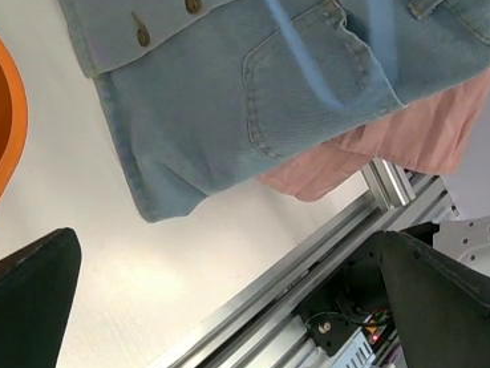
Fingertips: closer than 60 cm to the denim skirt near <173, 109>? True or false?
true

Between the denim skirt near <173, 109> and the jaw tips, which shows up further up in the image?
the denim skirt near <173, 109>

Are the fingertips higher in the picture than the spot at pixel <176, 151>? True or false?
false

